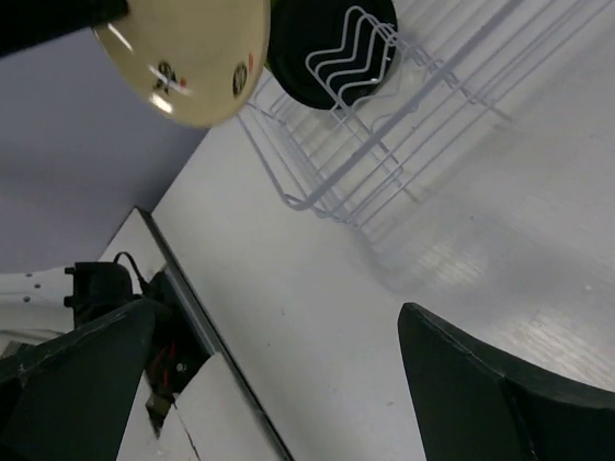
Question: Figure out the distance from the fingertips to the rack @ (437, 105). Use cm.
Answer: 38.4 centimeters

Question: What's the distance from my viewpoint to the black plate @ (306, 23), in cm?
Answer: 46.3 centimeters

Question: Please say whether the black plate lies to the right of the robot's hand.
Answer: yes

